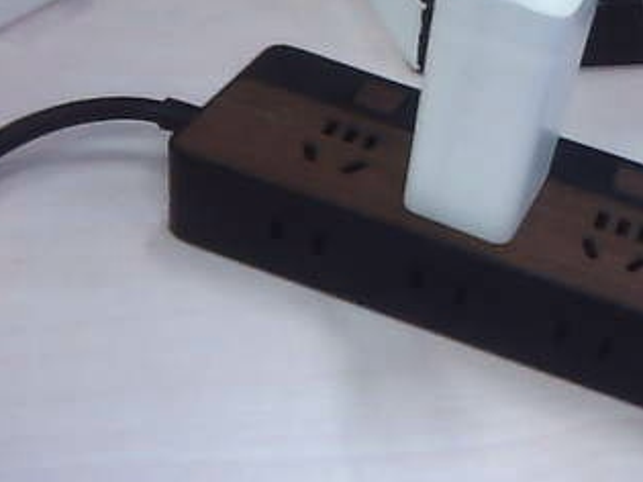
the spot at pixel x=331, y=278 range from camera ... 26.7 centimeters
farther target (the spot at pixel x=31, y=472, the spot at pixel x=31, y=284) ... the spot at pixel x=31, y=284
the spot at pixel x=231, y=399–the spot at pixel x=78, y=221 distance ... 8.1 centimeters
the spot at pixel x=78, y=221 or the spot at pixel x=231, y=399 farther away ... the spot at pixel x=78, y=221
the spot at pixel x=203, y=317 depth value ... 26.2 centimeters
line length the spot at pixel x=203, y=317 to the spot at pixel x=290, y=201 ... 4.0 centimeters
